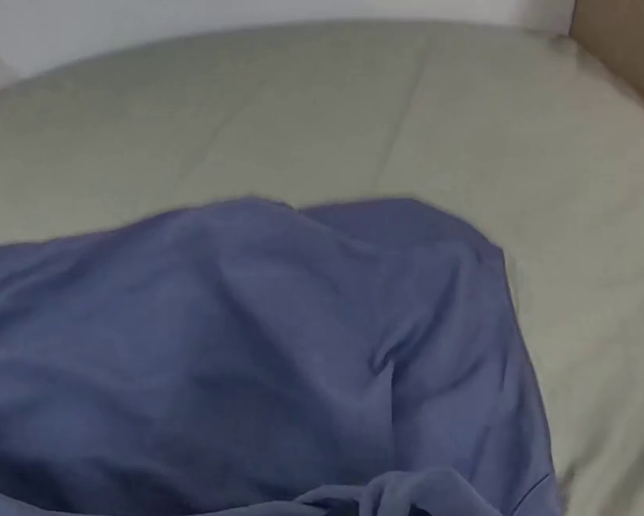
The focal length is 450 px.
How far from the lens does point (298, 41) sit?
70.3 centimetres

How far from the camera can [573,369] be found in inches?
8.23

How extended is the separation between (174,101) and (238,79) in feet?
0.30

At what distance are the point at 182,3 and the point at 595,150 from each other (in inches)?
32.86

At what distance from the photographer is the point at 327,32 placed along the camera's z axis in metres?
0.74

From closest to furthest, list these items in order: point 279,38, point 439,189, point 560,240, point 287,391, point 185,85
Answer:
point 287,391 < point 560,240 < point 439,189 < point 185,85 < point 279,38

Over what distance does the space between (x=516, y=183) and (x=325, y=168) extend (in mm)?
158

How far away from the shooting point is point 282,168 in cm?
38.0

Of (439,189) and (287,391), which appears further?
(439,189)

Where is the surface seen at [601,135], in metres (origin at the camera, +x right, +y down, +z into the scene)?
(0.296, -0.143, 0.413)

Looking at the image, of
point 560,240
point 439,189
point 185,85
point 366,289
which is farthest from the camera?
point 185,85

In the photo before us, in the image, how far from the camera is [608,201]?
0.32m

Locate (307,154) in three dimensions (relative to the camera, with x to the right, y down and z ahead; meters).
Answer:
(-0.014, -0.093, 0.395)

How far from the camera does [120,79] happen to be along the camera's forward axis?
0.67 metres

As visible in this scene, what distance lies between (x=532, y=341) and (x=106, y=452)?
0.746ft

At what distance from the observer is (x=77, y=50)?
891 mm

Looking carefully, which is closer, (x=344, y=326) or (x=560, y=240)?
(x=344, y=326)

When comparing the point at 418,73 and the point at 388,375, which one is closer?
the point at 388,375

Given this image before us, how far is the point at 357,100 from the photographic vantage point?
480mm

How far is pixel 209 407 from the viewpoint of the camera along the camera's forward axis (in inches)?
7.64

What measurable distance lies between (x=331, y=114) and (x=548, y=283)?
289mm

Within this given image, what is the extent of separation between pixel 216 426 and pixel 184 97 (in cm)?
47.5

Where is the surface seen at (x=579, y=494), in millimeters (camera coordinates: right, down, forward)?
(116, 104, 159)
